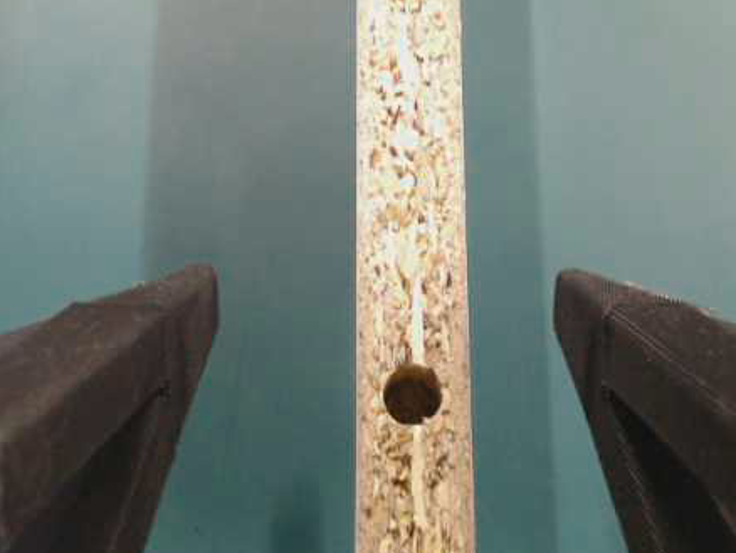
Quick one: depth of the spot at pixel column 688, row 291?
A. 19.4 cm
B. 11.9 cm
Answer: A. 19.4 cm
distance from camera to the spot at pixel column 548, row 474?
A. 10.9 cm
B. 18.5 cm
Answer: B. 18.5 cm
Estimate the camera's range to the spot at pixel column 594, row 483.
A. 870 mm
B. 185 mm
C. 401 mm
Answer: B. 185 mm
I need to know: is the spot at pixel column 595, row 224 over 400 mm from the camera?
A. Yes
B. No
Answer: B. No
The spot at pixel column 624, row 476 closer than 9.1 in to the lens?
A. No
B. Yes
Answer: B. Yes
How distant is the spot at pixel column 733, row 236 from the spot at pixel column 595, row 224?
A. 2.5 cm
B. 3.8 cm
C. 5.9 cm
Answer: A. 2.5 cm
